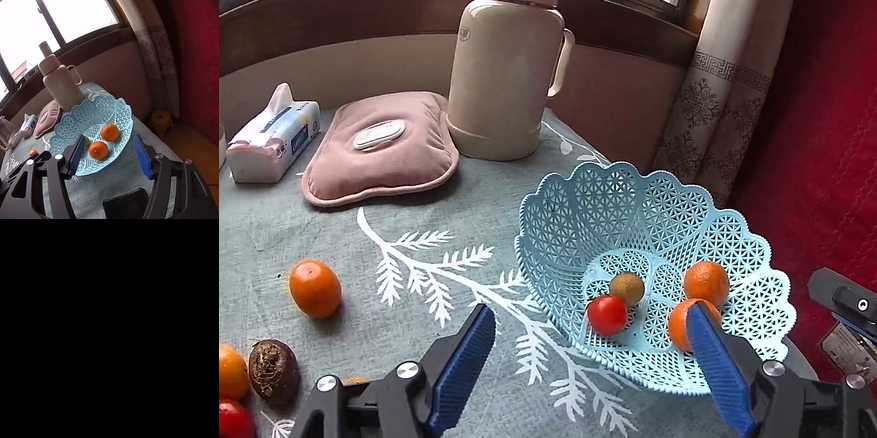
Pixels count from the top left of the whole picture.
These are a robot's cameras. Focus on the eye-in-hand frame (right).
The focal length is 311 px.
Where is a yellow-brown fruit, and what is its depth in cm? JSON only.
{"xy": [627, 289], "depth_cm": 21.8}
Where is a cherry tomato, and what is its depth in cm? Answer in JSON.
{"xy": [606, 314], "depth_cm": 19.3}
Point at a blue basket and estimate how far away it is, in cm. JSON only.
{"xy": [574, 215], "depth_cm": 26.0}
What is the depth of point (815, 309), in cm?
77.1
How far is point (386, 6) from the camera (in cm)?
32.4
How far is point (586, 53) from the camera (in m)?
0.62
